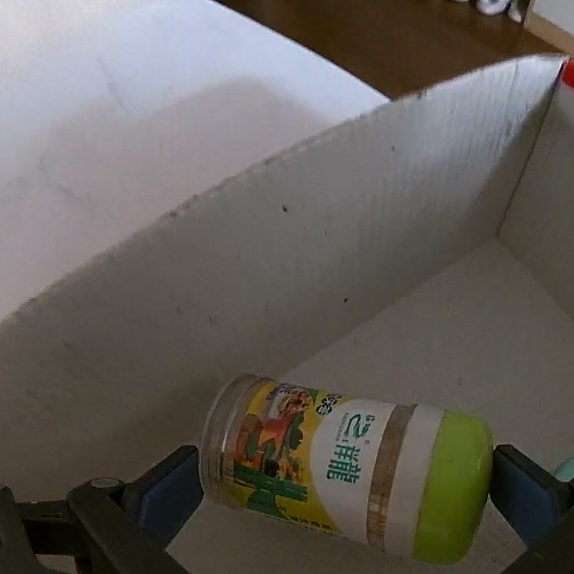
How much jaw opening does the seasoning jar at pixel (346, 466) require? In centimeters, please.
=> 3.9 cm.
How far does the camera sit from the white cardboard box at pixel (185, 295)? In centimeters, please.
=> 13.3 cm.
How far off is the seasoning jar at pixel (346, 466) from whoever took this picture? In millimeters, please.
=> 131 mm.
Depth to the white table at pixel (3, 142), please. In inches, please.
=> 10.5 in.
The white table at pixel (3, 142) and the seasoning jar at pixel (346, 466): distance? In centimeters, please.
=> 30.1 cm.
